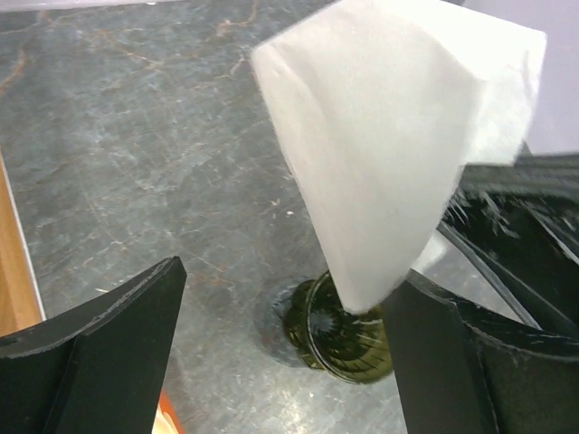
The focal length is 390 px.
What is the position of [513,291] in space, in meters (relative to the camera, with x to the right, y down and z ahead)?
(0.071, 0.024, 0.124)

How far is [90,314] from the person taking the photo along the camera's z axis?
0.293 ft

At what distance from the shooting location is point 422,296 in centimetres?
10.3

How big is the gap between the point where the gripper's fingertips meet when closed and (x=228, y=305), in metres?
0.349

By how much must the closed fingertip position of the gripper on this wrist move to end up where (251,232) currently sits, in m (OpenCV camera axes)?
(-0.047, 0.002, 0.363)

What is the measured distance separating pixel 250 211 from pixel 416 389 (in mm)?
426

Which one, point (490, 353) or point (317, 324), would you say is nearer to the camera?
point (490, 353)

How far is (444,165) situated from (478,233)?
27mm

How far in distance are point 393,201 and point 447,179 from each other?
1.6 cm

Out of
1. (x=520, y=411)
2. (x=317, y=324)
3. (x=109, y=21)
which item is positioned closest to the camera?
(x=520, y=411)

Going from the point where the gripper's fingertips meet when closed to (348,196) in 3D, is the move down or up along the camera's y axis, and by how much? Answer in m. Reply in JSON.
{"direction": "up", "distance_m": 0.025}

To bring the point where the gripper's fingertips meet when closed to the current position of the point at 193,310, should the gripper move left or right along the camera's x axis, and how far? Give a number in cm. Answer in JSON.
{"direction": "left", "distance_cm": 11.1}

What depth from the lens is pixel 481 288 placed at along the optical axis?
60.9cm

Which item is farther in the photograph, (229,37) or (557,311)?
(229,37)

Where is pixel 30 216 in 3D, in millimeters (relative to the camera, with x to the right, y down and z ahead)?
(-292, -1, 433)

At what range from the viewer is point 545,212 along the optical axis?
0.107m

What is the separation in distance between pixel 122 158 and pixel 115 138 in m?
0.028

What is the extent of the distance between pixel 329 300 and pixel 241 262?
142 millimetres

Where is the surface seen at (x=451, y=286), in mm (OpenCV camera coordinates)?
(246, 105, 593)

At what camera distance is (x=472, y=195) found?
116mm

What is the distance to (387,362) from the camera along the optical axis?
347 mm

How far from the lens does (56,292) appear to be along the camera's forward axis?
0.422 metres

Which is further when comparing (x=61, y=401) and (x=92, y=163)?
(x=92, y=163)

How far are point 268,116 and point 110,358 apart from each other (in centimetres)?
51.4

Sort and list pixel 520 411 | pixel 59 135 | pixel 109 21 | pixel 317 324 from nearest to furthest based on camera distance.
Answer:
pixel 520 411
pixel 317 324
pixel 59 135
pixel 109 21

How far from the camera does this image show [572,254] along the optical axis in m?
0.110

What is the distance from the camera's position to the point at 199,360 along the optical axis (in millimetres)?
452
